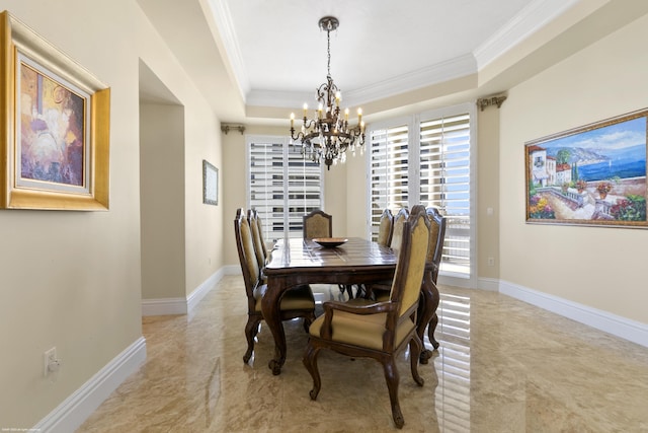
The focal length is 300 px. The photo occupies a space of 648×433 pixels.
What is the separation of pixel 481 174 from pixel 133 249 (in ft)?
14.4

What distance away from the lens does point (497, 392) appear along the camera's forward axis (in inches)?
73.9

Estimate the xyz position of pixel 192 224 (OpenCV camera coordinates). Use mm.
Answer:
(-1625, 100, 3719)

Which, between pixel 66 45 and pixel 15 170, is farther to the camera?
pixel 66 45

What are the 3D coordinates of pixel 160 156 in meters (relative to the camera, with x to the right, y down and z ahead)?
(-1.82, -0.67, 3.35)

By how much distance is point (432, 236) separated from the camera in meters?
2.44

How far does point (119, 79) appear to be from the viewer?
81.7 inches

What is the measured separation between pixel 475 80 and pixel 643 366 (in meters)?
3.45

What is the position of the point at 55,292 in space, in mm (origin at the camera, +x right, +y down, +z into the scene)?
(-1319, 373, 1472)

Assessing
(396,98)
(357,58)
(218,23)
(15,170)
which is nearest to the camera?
(15,170)

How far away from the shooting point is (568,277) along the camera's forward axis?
3283mm

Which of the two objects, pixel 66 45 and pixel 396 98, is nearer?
pixel 66 45

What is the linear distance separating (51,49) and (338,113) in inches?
84.9

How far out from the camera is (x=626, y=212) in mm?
2734

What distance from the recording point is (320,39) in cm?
351

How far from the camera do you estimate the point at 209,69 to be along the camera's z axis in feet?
11.0

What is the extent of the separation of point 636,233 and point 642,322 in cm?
77

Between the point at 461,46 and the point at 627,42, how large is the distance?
5.11 ft

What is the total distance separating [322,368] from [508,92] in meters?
4.22

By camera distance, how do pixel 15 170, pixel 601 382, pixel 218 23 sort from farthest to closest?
pixel 218 23, pixel 601 382, pixel 15 170

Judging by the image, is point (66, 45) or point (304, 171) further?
point (304, 171)

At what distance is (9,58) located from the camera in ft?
3.89

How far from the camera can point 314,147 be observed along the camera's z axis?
314cm
